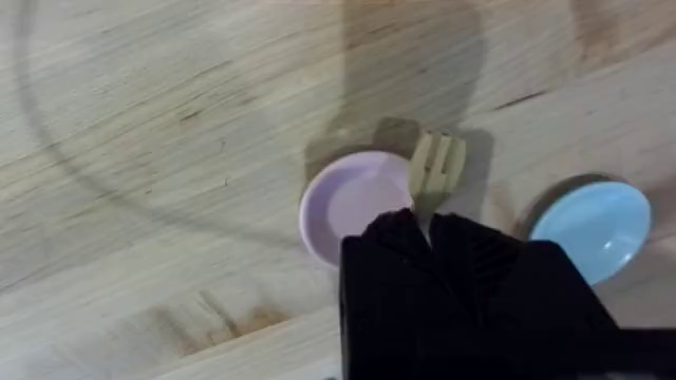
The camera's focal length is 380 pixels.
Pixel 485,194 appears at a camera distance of 0.234 m.
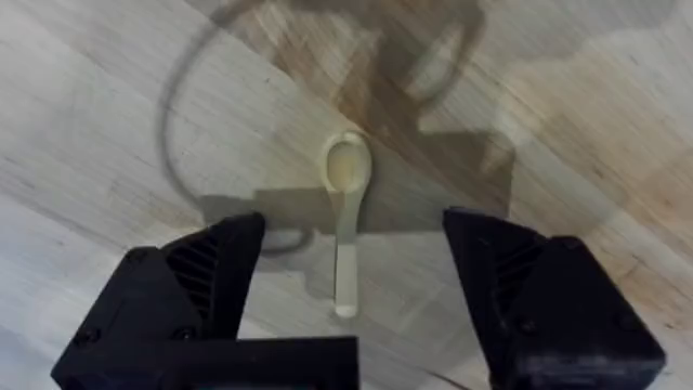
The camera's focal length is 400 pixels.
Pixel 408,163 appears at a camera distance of 0.195 m.
